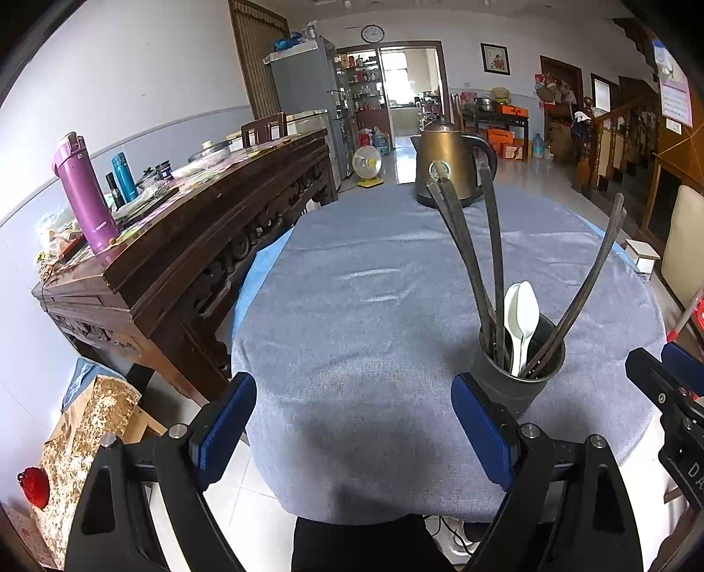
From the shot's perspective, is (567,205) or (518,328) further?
(567,205)

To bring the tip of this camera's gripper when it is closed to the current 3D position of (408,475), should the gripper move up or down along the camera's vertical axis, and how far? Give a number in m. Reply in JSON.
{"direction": "down", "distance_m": 0.128}

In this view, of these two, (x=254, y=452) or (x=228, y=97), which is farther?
(x=228, y=97)

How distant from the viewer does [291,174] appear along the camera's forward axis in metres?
0.687

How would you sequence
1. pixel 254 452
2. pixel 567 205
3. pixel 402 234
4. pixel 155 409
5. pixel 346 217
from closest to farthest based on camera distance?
pixel 254 452, pixel 402 234, pixel 346 217, pixel 155 409, pixel 567 205

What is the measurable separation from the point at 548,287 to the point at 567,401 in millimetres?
207

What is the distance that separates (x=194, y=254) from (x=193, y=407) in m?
0.957

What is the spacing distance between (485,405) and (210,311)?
0.447 meters

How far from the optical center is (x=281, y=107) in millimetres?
2395

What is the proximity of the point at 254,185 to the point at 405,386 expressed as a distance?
501 millimetres

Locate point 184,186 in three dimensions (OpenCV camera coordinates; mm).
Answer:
(-364, -252, 469)

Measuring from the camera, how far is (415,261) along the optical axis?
461 mm

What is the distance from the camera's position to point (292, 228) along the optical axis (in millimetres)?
660

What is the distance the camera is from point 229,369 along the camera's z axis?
0.464 m

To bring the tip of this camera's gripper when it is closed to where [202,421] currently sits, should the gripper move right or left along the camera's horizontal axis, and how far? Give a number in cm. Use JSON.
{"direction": "left", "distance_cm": 4.8}

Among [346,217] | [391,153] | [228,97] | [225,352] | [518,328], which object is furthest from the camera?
[391,153]

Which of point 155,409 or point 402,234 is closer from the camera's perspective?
point 402,234

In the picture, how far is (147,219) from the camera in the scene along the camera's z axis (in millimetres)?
318

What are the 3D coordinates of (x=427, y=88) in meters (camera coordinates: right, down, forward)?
(1.330, -3.719, 3.476)

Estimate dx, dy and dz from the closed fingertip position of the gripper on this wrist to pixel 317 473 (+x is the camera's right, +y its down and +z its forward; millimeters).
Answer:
(-33, 137, 100)

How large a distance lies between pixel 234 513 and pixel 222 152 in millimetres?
1211

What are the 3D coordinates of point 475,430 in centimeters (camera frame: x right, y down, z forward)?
(4.5, 4.7, 8.4)

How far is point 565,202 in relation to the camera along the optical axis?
6.415 ft

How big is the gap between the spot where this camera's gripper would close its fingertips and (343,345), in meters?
0.219

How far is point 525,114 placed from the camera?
2612 millimetres

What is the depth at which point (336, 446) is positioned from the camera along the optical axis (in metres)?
0.247

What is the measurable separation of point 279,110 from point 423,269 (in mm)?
2992
